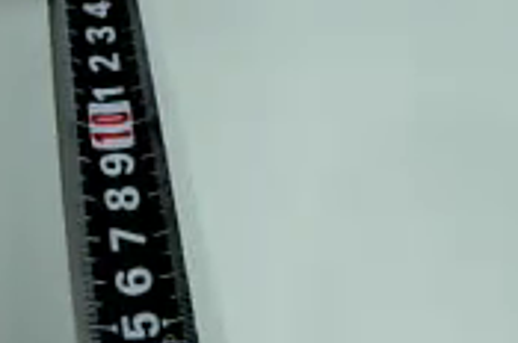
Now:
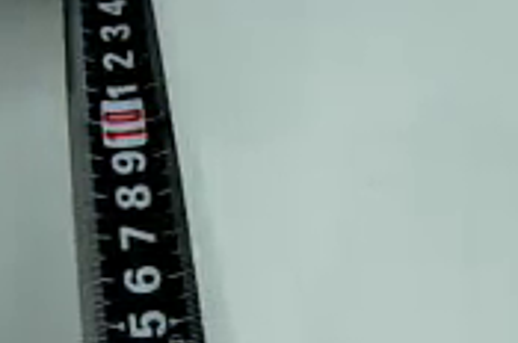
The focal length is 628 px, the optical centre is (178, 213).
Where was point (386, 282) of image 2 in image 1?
[345, 159]
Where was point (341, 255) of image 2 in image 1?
[302, 136]
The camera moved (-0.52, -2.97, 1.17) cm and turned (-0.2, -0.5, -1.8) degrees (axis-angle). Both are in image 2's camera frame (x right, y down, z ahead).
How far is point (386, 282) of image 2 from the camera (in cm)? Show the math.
Same point in image 1: (345, 159)
Lens distortion: too large to triangulate
Estimated depth: about 14.5 cm
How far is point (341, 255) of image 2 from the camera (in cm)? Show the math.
Same point in image 1: (302, 136)
Lens distortion: small
Without the rotation = (302, 136) rotated by (0.2, 0.5, 1.8) degrees = (310, 138)
Shift in y = 138 - 255 = -117 px
Pixels from centre = 138 - 213 = -75 px
Depth = (focal length * move down - pixels from centre * move ahead) / shift = (628 * (-2.97) - (-75) * 1.17) / (-117) = (-1865.16 - (-87.75)) / (-117) = -1777.41 / (-117) = 15.2 cm
